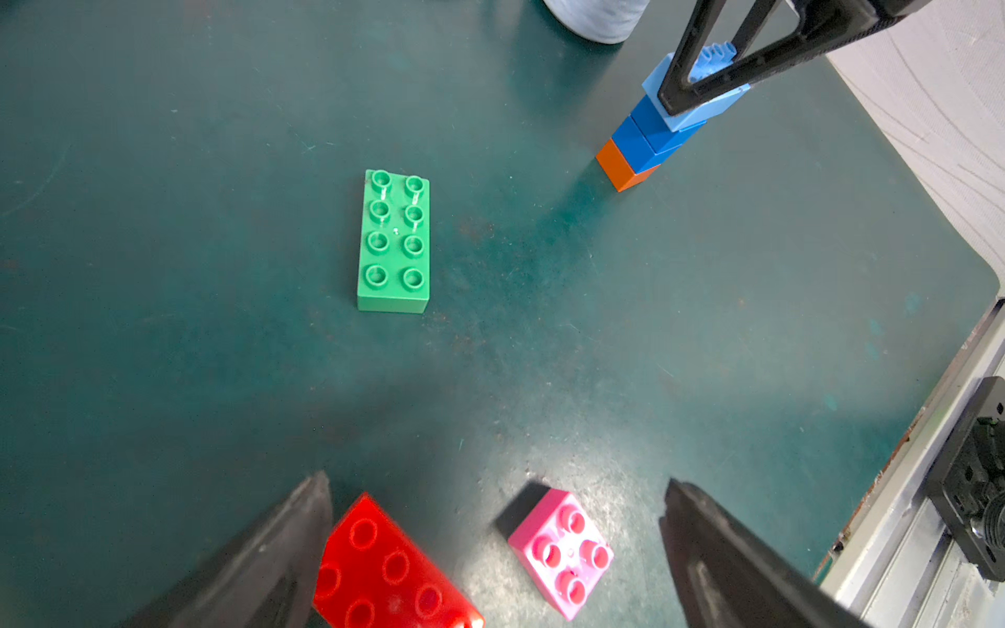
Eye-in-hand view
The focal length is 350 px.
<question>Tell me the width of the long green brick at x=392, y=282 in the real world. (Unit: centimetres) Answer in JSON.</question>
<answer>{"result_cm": 3.0}</answer>
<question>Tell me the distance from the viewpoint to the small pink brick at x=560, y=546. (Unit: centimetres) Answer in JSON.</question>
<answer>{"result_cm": 14.1}</answer>
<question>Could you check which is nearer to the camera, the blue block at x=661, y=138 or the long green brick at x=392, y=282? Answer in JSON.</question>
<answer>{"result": "long green brick"}</answer>
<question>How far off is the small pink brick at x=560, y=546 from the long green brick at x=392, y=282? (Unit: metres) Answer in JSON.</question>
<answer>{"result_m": 0.125}</answer>
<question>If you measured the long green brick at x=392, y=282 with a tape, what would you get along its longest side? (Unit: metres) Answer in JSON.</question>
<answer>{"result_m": 0.066}</answer>
